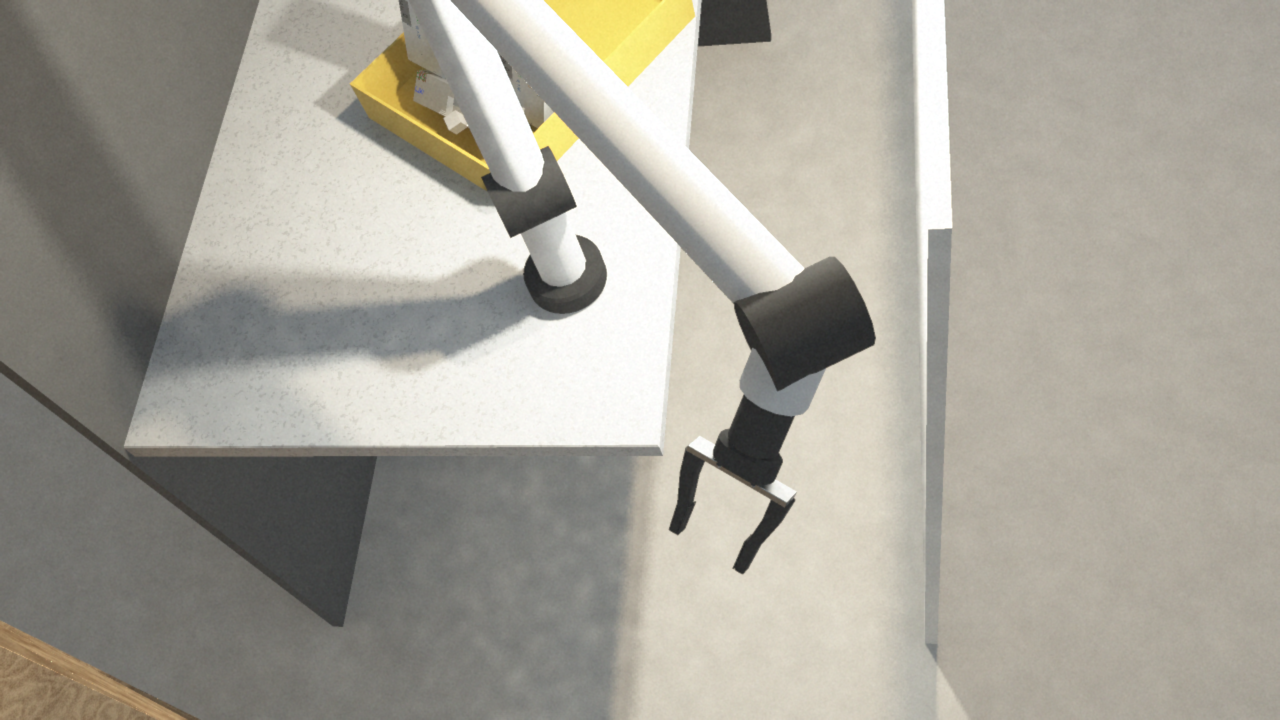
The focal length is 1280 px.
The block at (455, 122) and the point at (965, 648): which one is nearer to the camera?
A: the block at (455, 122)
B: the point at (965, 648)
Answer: A: the block at (455, 122)
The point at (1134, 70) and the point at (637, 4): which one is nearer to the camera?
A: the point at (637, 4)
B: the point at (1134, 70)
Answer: A: the point at (637, 4)
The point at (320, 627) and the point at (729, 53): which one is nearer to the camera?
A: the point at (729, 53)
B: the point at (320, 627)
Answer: B: the point at (320, 627)
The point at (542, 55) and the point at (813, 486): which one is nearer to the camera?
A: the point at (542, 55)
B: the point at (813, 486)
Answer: A: the point at (542, 55)
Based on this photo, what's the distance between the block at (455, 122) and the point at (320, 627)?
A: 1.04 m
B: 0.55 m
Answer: A: 1.04 m
